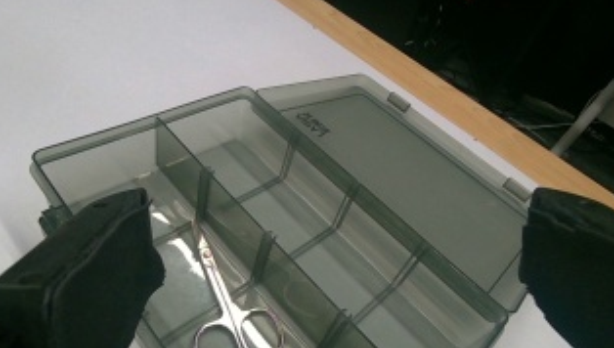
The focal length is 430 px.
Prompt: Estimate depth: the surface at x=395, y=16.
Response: 1670 mm

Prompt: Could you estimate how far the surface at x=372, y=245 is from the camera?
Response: 246 mm

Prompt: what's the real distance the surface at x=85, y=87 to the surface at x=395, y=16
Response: 1565 mm

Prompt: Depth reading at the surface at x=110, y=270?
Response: 73 mm

